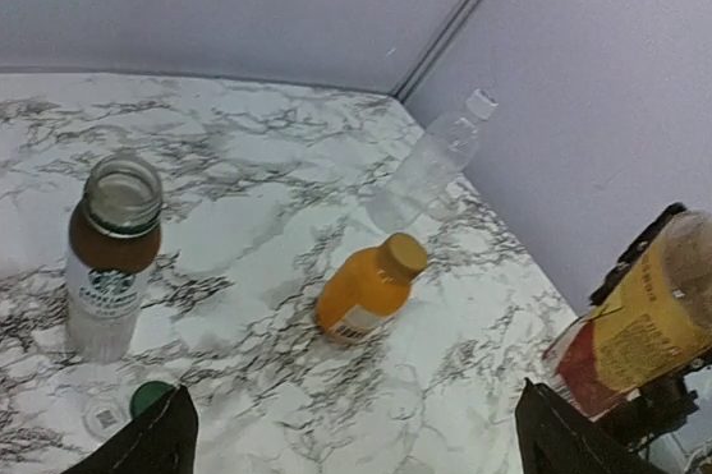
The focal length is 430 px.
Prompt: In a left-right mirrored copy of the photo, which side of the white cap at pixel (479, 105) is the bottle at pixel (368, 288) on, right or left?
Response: right

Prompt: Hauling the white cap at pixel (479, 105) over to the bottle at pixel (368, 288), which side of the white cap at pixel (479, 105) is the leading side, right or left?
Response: left

